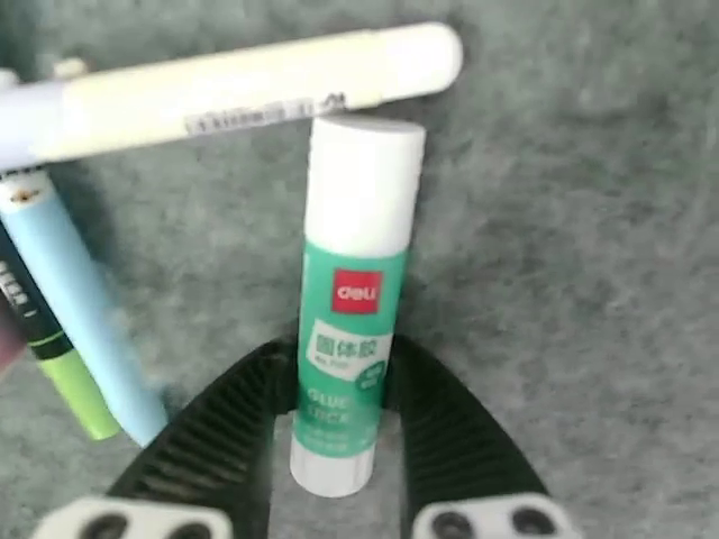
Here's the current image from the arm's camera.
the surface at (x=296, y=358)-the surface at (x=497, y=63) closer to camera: surface at (x=497, y=63)
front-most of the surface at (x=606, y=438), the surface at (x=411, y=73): surface at (x=411, y=73)
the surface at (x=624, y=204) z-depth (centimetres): 10.1
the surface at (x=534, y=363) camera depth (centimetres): 11.8
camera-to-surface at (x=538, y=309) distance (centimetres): 11.2
